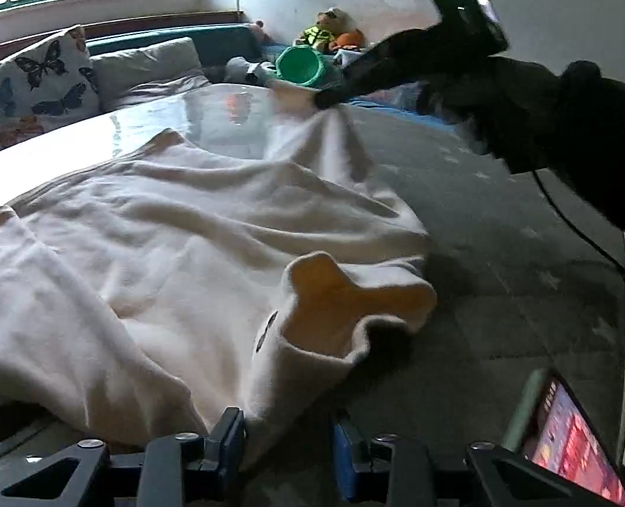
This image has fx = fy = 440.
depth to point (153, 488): 7.1 centimetres
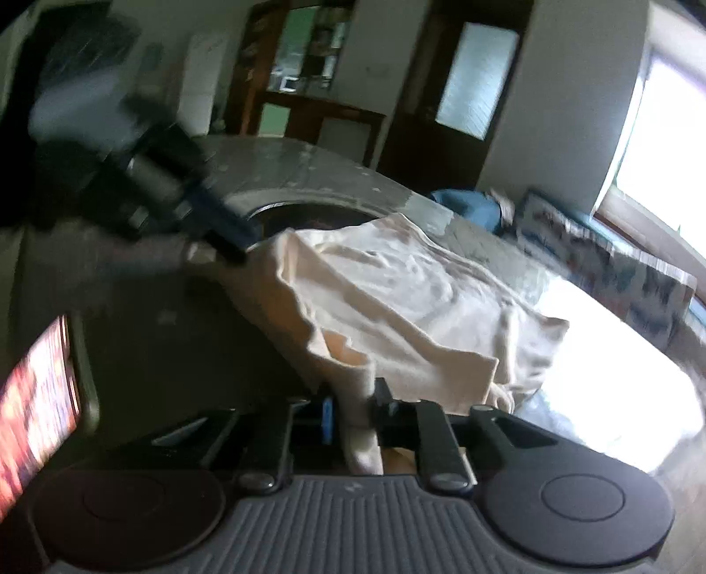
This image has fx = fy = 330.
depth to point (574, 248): 144.9 centimetres
